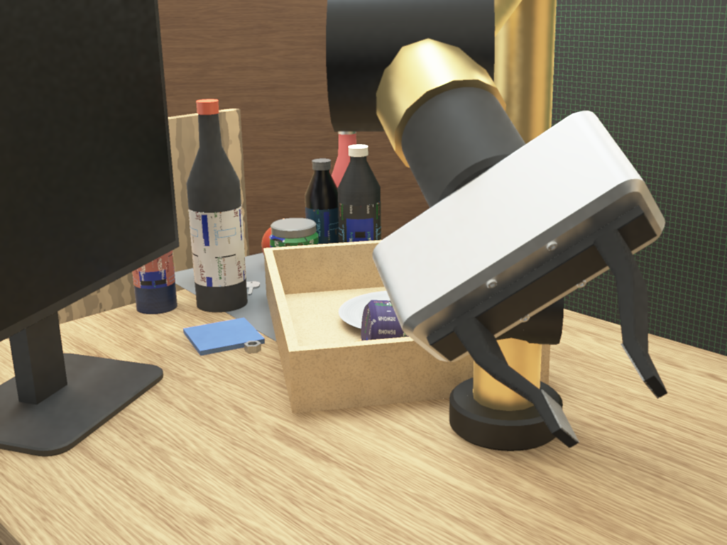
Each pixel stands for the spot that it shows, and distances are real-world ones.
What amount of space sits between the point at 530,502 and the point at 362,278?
24.10 inches

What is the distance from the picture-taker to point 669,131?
1.427m

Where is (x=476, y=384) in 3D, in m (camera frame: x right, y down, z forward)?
(0.119, 0.117, 0.936)

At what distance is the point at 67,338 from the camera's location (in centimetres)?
122.1

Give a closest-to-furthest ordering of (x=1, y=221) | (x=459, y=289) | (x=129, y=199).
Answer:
(x=459, y=289)
(x=1, y=221)
(x=129, y=199)

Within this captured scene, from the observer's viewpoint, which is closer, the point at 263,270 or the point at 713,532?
the point at 713,532

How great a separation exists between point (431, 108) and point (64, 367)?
70.8 cm

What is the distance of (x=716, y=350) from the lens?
1.454m

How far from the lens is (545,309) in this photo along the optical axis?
0.872 meters

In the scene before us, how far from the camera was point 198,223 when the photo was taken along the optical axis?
1.266 metres

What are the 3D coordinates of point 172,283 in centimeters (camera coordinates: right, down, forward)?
(-28.0, 1.6, 131.1)

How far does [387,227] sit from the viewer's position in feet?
13.201

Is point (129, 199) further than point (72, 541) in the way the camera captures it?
Yes

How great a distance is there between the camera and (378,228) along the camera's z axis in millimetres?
1402

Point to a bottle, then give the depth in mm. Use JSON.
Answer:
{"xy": [359, 200], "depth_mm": 1371}

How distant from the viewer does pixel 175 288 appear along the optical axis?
132.0cm

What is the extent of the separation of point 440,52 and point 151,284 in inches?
33.99

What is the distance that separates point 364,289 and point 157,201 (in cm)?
35.6
